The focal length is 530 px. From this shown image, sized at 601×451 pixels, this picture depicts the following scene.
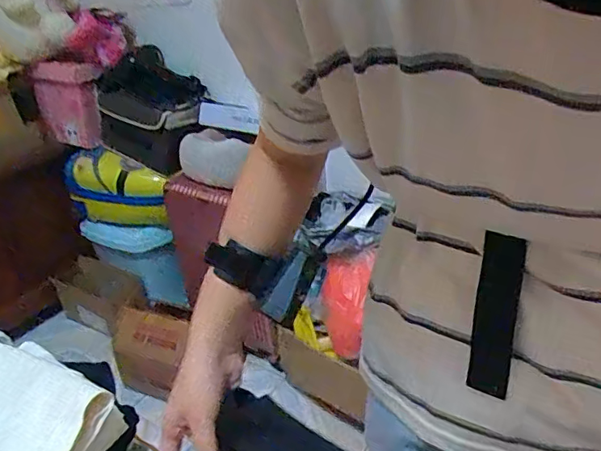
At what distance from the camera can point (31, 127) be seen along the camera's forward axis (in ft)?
5.236

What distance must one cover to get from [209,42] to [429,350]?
1.472m

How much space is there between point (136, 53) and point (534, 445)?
151.9 centimetres

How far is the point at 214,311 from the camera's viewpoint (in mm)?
492

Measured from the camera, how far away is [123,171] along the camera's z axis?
159.1 cm

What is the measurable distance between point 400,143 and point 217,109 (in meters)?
1.330

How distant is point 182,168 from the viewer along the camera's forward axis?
1398mm

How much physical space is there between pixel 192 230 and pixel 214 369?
107.3 centimetres

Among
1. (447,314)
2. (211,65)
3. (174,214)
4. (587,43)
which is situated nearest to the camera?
(587,43)

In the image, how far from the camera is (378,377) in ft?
1.670

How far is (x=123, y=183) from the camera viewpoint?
1.561 meters

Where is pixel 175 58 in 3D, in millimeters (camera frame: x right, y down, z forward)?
(-380, -508, 1602)

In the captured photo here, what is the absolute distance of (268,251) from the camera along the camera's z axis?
491 millimetres

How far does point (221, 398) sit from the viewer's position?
0.482 metres

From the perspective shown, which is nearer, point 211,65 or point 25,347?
point 25,347

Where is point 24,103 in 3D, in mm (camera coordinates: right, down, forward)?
(-817, -360, 1556)

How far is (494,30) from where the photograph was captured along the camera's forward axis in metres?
0.212

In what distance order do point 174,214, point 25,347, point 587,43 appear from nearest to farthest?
point 587,43
point 25,347
point 174,214

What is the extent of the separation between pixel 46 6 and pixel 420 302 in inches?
61.30

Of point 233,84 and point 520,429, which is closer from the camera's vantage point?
point 520,429

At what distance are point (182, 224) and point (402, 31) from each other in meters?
1.316

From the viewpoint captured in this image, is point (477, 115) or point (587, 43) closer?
point (587, 43)

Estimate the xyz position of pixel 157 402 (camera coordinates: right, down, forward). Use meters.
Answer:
(-0.391, 0.481, 1.432)
